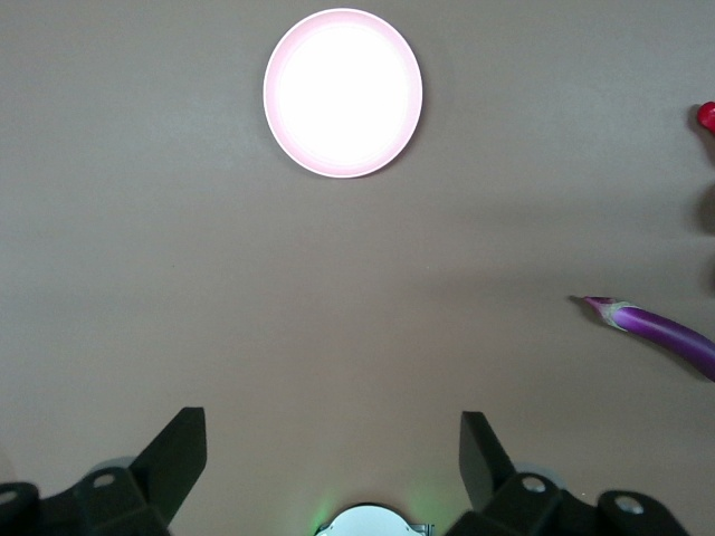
- Given the point at (35,34) and the point at (77,310), return the one closer to the camera.
- The point at (35,34)
- Which sits in front relative to the camera, the point at (667,414) or the point at (575,61)?
- The point at (575,61)
- Relative to the camera, is the point at (72,516) nearer than the point at (93,286)? True or false?
- True
- From where this photo was taken, how far away is the point at (79,131)? (Unit: cm)
- ~58.5 cm
- Determine the distance from the point at (77,310) to the point at (93,286). (Unit: cm)
- ~5.0 cm
- distance the point at (575,61) and the point at (35,34)
(Unit: cm)
- ~69.1 cm
- Measure the straight-line distance from the point at (72,516) to the point at (667,414). (Unit: cm)
- ~77.6 cm
